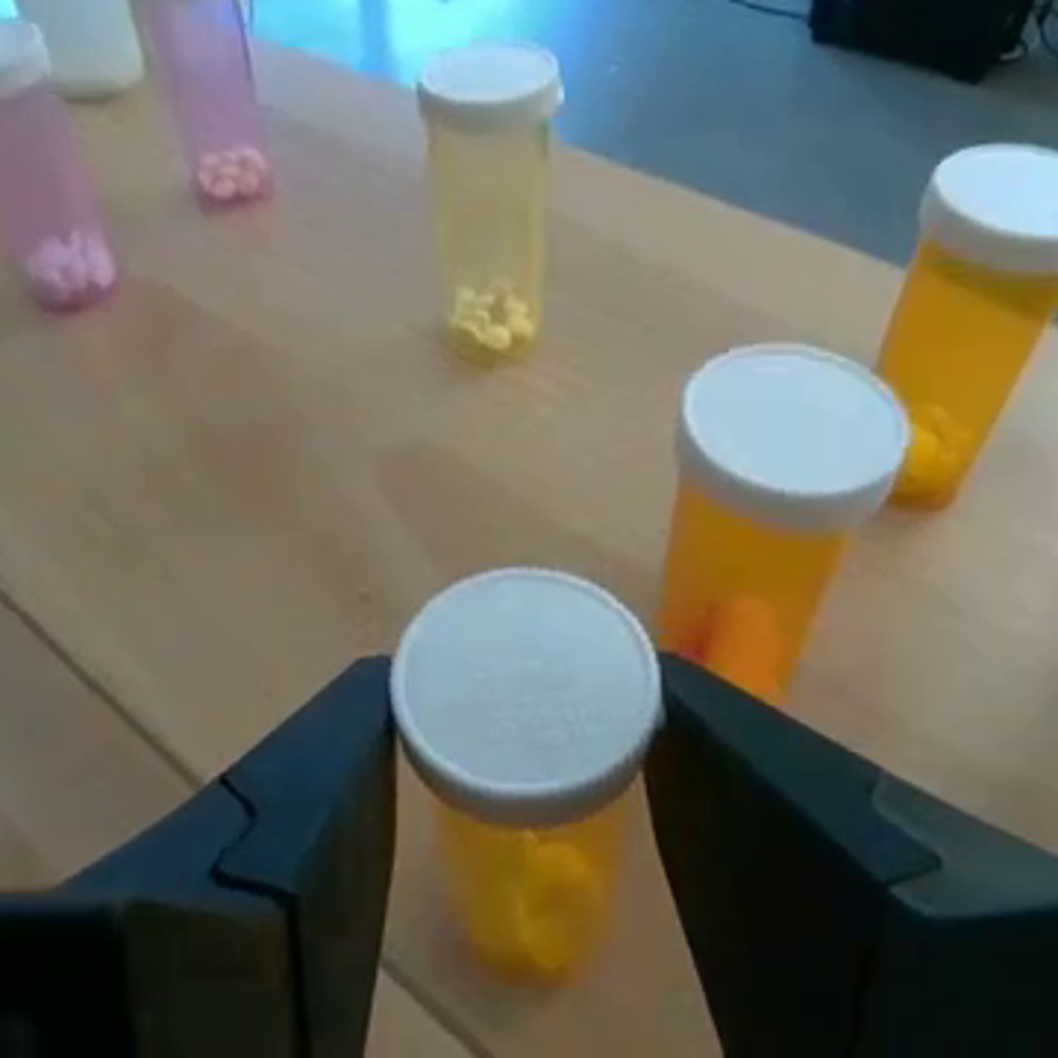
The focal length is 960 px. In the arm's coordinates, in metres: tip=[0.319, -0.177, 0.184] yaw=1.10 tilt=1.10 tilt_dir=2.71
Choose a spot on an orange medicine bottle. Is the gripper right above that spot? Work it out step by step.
Orange medicine bottle: pixel (524, 750)
Where the gripper would land: (533, 693)
Error right in the picture ≈ -0.001 m
Error up in the picture ≈ -0.016 m
Picture right, in the arm's axes = (cos(yaw), sin(yaw)) = (cos(1.10), sin(1.10)) = (0.454, 0.891)
Picture up, in the arm's axes = (-sin(yaw), cos(yaw)) = (-0.891, 0.454)
Move = error right × picture right + error up × picture up = -0.001 × (0.454, 0.891) + (-0.016) × (-0.891, 0.454) = (0.014, -0.008) m
Target = tip + move = (0.319, -0.177) + (0.014, -0.008) = (0.333, -0.185) m
Length of the move = √(0.014² + (-0.008)²) = 0.016 m
Lined up (within 0.02 m)? 0.016 < 0.02, so yes
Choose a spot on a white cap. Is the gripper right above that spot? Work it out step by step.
White cap: pixel (430, 721)
Where the gripper would land: (533, 693)
Error right in the picture ≈ -0.010 m
Error up in the picture ≈ -0.013 m
Picture right, in the arm's axes = (cos(yaw), sin(yaw)) = (cos(1.10), sin(1.10)) = (0.454, 0.891)
Picture up, in the arm's axes = (-sin(yaw), cos(yaw)) = (-0.891, 0.454)
Move = error right × picture right + error up × picture up = -0.010 × (0.454, 0.891) + (-0.013) × (-0.891, 0.454) = (0.007, -0.015) m
Target = tip + move = (0.319, -0.177) + (0.007, -0.015) = (0.326, -0.192) m
Length of the move = √(0.007² + (-0.015)²) = 0.017 m
Lined up (within 0.02 m)? 0.017 < 0.02, so yes
